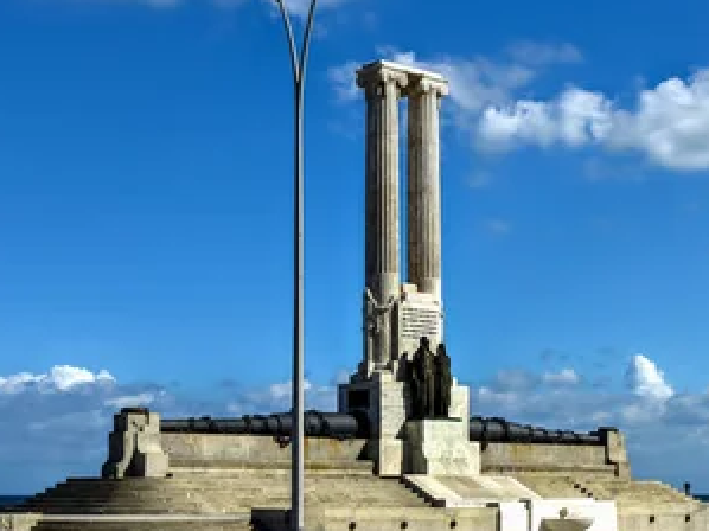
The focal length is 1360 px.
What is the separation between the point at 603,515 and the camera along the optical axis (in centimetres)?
4081

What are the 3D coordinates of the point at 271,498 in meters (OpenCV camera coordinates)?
(-2.57, 7.24, 41.88)

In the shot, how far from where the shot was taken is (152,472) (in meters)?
42.5

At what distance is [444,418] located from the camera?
176 ft

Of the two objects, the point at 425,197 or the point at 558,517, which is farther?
the point at 425,197

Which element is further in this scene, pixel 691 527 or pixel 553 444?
pixel 553 444

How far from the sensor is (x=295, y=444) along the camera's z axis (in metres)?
24.9

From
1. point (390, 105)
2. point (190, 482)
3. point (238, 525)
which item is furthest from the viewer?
point (390, 105)

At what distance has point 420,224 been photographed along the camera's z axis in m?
59.2

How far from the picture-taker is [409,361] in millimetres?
54831

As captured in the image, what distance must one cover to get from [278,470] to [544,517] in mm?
11506

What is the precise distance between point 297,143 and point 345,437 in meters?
27.7

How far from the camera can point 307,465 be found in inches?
1919

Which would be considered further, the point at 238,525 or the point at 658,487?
the point at 658,487

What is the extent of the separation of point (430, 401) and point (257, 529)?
1881 centimetres

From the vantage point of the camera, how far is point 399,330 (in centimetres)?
5649

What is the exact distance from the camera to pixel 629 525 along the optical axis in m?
45.0

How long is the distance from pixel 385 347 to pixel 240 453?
10491 mm

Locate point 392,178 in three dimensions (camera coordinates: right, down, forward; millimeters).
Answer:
(1626, -3694, 58059)

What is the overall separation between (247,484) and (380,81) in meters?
22.1

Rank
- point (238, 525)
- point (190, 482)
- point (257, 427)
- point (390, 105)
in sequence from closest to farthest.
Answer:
point (238, 525), point (190, 482), point (257, 427), point (390, 105)

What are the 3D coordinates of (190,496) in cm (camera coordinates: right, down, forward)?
(-486, 687, 4017)

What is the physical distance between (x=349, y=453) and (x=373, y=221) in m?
11.0
